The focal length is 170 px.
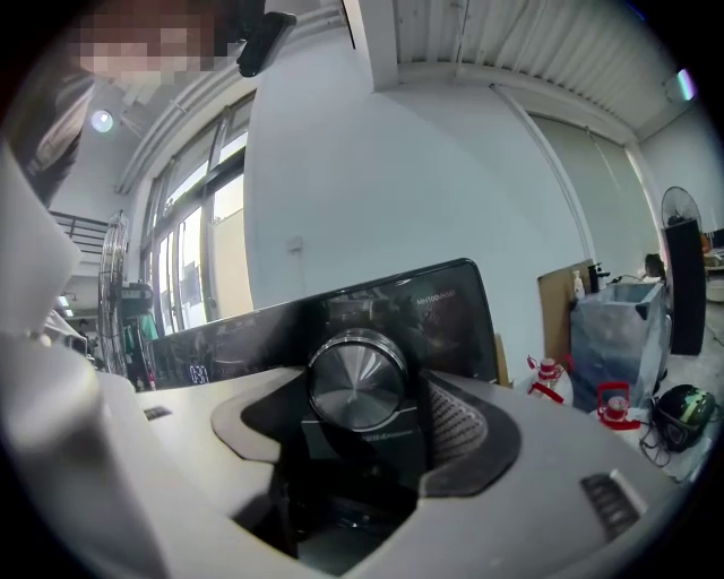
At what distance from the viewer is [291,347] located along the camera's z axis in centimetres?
10.9

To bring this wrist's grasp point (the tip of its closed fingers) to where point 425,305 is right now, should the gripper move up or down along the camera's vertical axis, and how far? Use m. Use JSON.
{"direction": "up", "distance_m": 0.042}

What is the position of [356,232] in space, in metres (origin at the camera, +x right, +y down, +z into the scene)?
(-0.031, -0.310, 0.932)

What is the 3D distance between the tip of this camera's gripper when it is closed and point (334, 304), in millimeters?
44

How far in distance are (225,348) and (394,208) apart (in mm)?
974

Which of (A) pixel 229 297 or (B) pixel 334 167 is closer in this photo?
(B) pixel 334 167

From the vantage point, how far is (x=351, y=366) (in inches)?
3.46

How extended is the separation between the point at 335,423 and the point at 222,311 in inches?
82.50

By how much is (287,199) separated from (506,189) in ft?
4.61

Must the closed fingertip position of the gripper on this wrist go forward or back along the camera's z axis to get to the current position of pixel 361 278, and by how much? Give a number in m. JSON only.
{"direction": "forward", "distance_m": 0.820}

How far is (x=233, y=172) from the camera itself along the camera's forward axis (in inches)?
60.24

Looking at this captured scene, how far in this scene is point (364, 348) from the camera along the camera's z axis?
0.293 feet

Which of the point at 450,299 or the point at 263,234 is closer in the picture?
the point at 450,299

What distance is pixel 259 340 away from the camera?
0.11 metres

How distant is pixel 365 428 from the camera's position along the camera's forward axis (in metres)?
0.08

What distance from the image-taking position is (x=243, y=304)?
1483mm

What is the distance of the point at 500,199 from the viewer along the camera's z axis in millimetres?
806

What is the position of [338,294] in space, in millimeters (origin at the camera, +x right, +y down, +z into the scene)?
(-15, 4, 109)

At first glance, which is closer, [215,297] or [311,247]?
[311,247]

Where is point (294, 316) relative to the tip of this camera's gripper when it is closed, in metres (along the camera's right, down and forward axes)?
(-0.039, -0.034, 0.005)

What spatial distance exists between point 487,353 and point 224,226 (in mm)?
2307

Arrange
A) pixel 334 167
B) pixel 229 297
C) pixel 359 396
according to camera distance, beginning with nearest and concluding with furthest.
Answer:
pixel 359 396 → pixel 334 167 → pixel 229 297

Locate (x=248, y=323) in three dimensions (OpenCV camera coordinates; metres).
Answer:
(-0.086, 0.027, 0.115)

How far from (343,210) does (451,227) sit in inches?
24.49

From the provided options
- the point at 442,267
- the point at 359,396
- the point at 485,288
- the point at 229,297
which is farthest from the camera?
the point at 229,297

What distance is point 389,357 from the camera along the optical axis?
0.287 feet

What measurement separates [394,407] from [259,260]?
1.20 metres
